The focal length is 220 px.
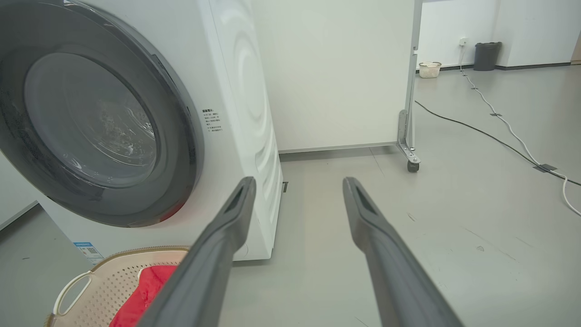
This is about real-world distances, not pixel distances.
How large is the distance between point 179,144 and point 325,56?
0.68 m

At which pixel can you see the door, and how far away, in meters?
[99, 118], 0.448 meters

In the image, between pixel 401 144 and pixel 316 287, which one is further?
pixel 401 144

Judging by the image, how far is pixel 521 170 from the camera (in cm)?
77.1

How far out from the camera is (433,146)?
1050mm

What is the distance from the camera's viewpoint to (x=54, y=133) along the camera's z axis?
459 mm

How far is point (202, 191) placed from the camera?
19.40 inches

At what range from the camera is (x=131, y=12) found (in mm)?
330

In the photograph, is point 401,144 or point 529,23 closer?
point 401,144

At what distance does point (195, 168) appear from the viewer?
0.42 meters

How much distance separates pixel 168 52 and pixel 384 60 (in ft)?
2.50

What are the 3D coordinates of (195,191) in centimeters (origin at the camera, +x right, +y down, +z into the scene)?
(-21.0, 2.2, 49.4)

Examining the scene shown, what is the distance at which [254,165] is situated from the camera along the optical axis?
52.8 centimetres

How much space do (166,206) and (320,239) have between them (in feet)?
1.40

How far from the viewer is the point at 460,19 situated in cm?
239.5

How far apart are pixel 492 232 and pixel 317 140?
26.98 inches

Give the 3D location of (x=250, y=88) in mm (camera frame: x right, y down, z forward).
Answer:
(-97, -233, 554)

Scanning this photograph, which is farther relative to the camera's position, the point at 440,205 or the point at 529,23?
the point at 529,23
